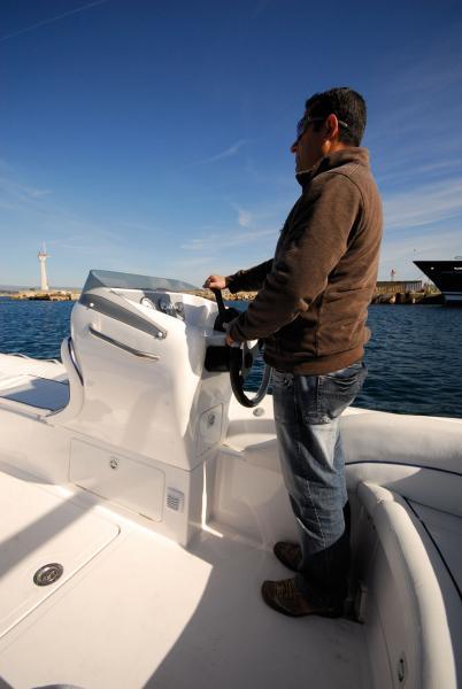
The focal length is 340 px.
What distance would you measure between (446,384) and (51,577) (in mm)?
9783

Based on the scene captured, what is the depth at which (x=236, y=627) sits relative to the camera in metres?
1.38

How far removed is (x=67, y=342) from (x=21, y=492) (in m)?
1.07

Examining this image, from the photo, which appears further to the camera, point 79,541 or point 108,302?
point 79,541

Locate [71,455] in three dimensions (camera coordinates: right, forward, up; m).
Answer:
(-0.93, 2.00, -0.65)

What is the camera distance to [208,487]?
185 centimetres

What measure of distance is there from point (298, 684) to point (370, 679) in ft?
0.83

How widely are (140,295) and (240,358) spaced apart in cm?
56

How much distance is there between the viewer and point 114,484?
1.90 m

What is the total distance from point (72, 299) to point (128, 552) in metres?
80.4

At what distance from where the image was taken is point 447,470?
1.33m

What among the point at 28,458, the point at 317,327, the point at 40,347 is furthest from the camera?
the point at 40,347

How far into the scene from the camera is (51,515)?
75.4 inches

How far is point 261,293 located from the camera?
1105 mm

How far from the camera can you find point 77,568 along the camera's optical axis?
1607 millimetres

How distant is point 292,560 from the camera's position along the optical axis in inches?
64.1

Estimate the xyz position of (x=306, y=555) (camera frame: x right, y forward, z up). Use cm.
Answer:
(30, 134, -83)

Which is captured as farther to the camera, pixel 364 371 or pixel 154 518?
pixel 154 518

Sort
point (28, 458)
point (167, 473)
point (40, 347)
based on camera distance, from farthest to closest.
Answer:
point (40, 347), point (28, 458), point (167, 473)

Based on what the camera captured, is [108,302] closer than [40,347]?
Yes

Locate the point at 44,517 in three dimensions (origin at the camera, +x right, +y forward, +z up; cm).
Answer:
(-104, 190, -97)

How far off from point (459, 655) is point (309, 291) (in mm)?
942

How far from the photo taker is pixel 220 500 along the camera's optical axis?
75.4 inches
